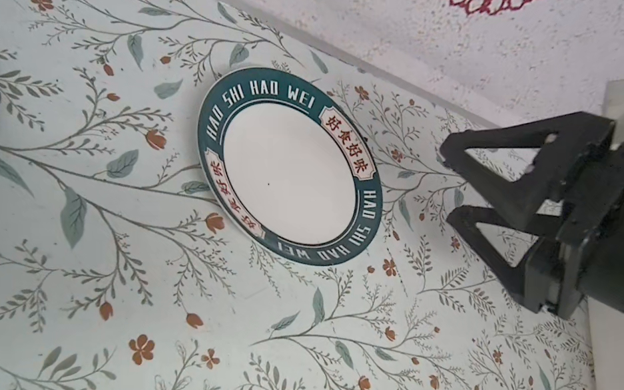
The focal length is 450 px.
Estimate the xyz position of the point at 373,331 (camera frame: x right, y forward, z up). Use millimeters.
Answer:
(48, 358, -105)

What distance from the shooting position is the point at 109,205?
0.950 feet

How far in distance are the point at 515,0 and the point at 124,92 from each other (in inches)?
16.86

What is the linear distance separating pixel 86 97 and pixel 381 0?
331 millimetres

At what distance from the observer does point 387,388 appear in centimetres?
34.0

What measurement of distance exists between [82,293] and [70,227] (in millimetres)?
41

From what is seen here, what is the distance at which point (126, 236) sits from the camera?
28.6 cm

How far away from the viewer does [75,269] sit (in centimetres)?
25.9

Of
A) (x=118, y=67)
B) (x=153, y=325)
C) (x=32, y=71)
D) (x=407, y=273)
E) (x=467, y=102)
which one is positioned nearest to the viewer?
(x=153, y=325)

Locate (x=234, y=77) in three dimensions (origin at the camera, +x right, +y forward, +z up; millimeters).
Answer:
(-67, 379, 89)

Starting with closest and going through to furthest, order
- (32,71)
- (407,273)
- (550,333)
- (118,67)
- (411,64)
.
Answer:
(32,71) < (118,67) < (407,273) < (550,333) < (411,64)

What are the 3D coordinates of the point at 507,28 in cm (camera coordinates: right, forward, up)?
(22.3, 56.4, 17.6)

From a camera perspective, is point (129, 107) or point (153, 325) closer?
point (153, 325)

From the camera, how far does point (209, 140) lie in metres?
0.344

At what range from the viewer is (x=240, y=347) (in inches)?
11.47

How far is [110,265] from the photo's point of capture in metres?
0.271

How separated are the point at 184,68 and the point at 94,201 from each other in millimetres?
142

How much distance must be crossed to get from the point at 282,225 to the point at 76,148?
155 mm

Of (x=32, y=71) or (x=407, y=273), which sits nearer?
(x=32, y=71)

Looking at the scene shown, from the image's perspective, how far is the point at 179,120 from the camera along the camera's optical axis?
13.89 inches

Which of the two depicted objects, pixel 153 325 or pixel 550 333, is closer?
pixel 153 325

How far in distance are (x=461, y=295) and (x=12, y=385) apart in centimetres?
37.2

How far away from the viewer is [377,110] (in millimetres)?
497
